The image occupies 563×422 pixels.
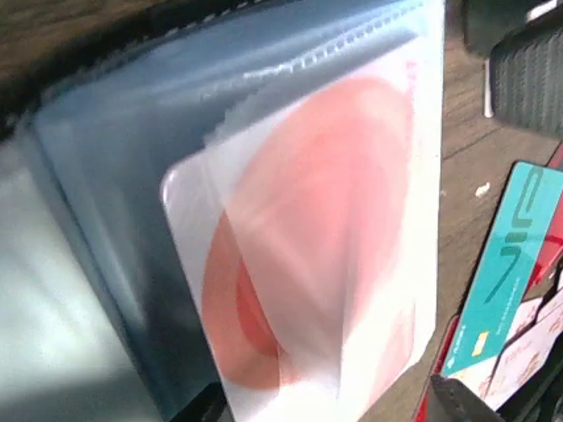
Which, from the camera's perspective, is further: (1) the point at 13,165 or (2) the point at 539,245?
(2) the point at 539,245

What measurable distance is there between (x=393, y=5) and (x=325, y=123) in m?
0.022

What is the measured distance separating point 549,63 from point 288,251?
5.6cm

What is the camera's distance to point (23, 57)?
0.066m

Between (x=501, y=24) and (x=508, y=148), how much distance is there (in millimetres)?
60

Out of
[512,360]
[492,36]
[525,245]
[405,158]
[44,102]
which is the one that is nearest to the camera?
[44,102]

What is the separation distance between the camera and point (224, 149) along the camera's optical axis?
67 mm

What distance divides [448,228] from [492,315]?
0.224 ft

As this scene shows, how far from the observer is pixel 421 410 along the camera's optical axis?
195 mm

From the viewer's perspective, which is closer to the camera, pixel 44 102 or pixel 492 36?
pixel 44 102

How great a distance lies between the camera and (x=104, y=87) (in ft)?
0.208

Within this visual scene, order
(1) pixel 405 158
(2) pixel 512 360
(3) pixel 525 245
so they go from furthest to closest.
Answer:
(2) pixel 512 360 > (3) pixel 525 245 > (1) pixel 405 158

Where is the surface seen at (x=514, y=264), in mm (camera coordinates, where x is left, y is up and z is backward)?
(-95, -22, -201)

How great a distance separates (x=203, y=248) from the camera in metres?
0.070

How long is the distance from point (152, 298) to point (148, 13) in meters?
0.041

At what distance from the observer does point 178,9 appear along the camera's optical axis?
3.01 inches

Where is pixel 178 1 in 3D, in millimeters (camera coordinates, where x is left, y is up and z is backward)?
(15, 30, -76)

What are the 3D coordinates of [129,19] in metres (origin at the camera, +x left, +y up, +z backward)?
(0.020, 0.026, -0.073)

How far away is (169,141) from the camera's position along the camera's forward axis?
67 mm

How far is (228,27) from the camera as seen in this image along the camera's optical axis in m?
0.074

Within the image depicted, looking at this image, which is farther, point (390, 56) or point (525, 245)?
point (525, 245)

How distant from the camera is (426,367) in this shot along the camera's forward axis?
18.4cm
